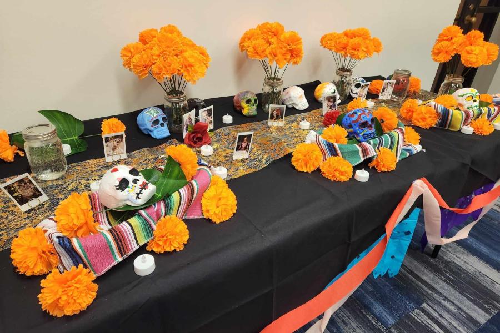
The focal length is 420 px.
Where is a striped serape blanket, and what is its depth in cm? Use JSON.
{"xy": [124, 230], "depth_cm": 82.9}
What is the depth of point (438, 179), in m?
1.266
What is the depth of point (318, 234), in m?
1.022
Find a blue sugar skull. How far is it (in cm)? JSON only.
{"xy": [153, 122], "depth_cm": 126.6}
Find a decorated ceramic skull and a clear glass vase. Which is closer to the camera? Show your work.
Decorated ceramic skull: at (124, 187), depth ≈ 84.1 cm
Clear glass vase: at (175, 110), depth ≈ 128.2 cm
Comparison: 84.1 < 128.2
Closer to the camera: decorated ceramic skull
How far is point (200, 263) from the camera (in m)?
0.866
